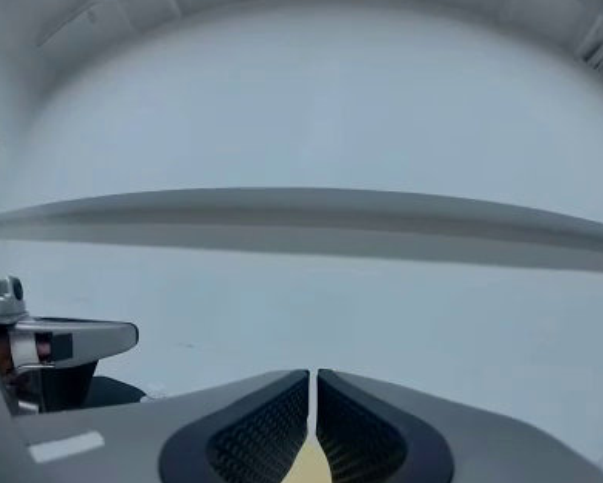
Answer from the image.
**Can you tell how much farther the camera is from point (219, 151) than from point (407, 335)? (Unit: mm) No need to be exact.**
~113 millimetres.

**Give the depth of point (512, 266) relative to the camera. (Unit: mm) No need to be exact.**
~643 millimetres.

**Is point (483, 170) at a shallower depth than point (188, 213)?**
Yes.

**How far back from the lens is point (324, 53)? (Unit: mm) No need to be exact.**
~867 millimetres.

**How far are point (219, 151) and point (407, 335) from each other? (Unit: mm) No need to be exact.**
~835 millimetres.

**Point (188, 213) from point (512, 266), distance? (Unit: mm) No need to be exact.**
~1222 millimetres.

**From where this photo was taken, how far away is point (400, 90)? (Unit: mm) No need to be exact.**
~744 millimetres.

